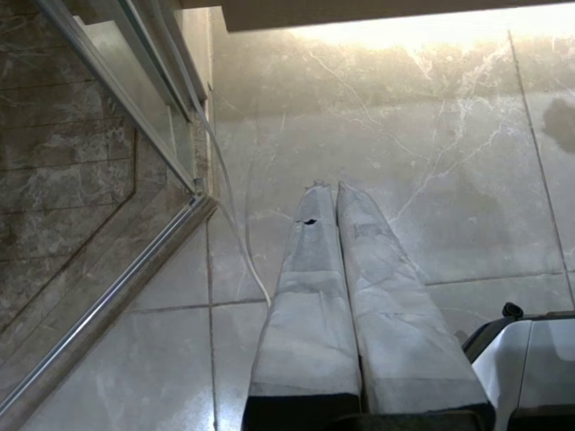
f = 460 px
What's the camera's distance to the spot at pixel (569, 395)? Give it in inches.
about 18.2 inches
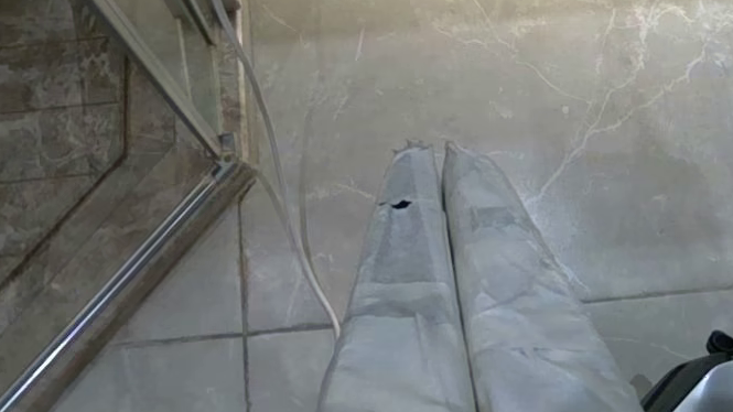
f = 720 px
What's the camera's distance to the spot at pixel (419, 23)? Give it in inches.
about 32.2 inches
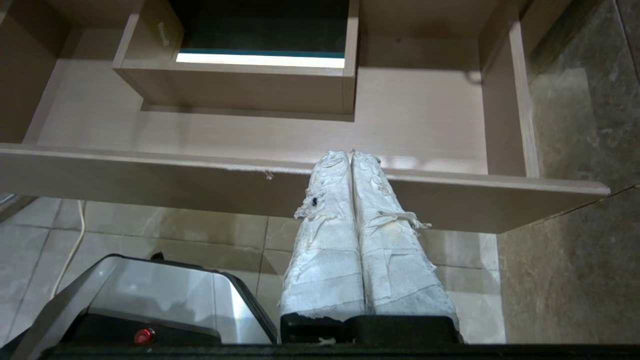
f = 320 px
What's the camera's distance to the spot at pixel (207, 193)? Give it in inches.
about 18.7 inches
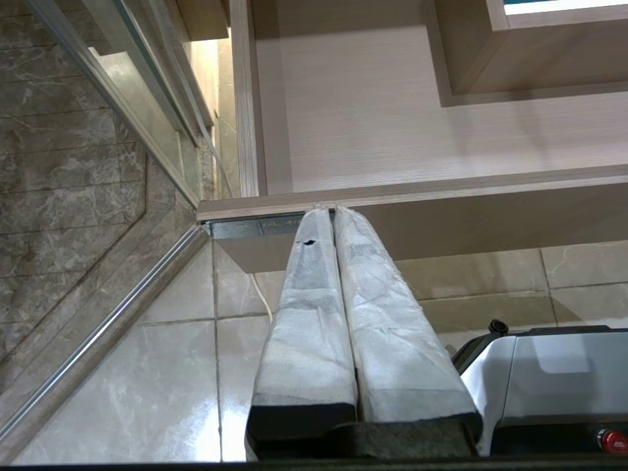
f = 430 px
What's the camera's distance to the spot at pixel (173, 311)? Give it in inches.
about 28.4 inches
